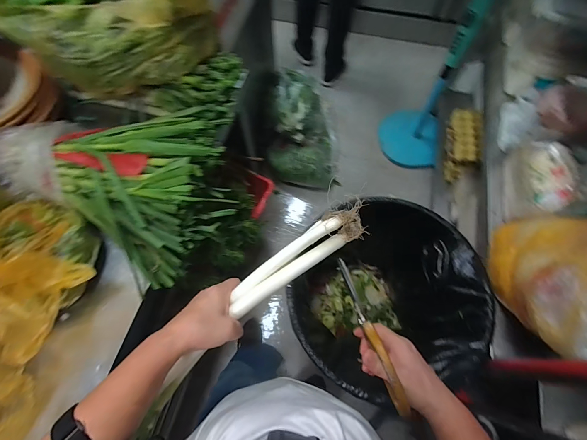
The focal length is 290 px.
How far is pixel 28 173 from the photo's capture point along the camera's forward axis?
0.606 m

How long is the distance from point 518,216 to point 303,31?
1735 millimetres

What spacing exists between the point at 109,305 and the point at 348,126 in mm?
1876

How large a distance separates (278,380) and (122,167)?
1.625 feet

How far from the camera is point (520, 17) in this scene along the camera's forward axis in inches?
43.40

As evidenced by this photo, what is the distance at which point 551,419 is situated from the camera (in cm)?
55.0

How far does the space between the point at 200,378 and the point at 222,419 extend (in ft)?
3.244

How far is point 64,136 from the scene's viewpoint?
650 millimetres

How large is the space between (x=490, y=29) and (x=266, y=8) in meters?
1.035

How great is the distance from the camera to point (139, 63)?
0.677 metres

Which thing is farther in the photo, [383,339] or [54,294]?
[54,294]

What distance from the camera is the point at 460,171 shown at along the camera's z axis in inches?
53.82

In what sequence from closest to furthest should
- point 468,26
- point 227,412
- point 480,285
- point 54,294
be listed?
point 227,412, point 54,294, point 480,285, point 468,26

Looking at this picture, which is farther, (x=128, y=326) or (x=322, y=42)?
(x=322, y=42)

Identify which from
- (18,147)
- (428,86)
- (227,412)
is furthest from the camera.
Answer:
(428,86)

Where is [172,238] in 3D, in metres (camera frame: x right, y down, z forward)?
(-0.243, 0.038, 0.591)

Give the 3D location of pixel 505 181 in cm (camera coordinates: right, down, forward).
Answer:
(68.0, -12.4, 94.2)

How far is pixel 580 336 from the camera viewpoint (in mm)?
568

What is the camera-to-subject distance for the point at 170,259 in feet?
2.017

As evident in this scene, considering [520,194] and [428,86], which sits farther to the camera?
[428,86]

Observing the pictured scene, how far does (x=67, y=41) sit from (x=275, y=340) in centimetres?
122.9

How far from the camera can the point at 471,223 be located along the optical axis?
115.9 cm

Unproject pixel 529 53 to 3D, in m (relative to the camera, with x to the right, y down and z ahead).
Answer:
(0.841, -0.595, 1.046)
